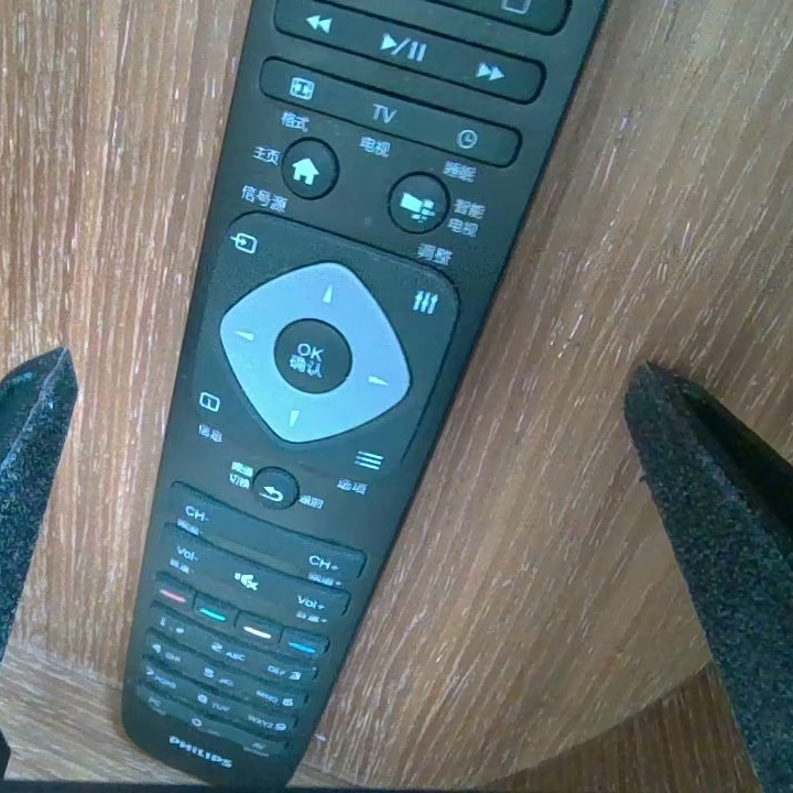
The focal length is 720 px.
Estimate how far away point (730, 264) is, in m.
0.117
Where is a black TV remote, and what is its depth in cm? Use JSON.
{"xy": [399, 102], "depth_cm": 10.2}
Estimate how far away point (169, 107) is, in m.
0.132
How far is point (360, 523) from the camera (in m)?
0.137
